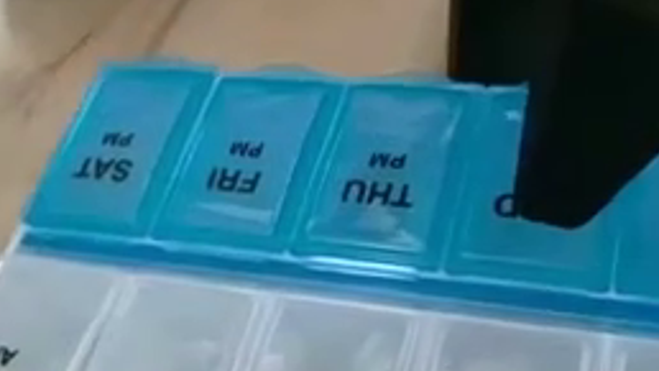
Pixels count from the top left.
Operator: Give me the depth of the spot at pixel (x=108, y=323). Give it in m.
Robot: Maybe 0.145 metres.
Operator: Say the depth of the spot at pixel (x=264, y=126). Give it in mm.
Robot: Looks like 163 millimetres.
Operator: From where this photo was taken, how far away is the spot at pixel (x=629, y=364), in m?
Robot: I'd say 0.122 metres.
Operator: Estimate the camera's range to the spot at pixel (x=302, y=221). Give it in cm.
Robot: Maybe 14.8 centimetres.
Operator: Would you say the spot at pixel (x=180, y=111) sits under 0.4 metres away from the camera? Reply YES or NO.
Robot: YES
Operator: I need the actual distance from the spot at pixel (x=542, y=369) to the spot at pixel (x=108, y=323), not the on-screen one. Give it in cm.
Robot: I'd say 7.5 centimetres.
